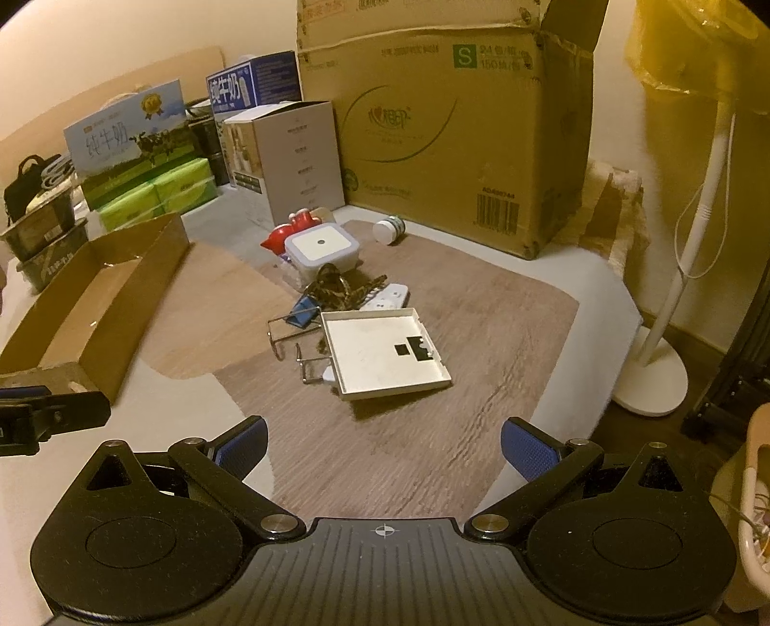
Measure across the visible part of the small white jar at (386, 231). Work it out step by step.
Real size ≈ 4.4 cm
Opposite edges: (375, 239), (403, 221)
Apparent size = √((403 − 375)² + (239 − 221)²) = 33 px
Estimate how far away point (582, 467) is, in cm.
7.3
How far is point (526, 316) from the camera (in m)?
0.328
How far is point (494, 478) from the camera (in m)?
0.220
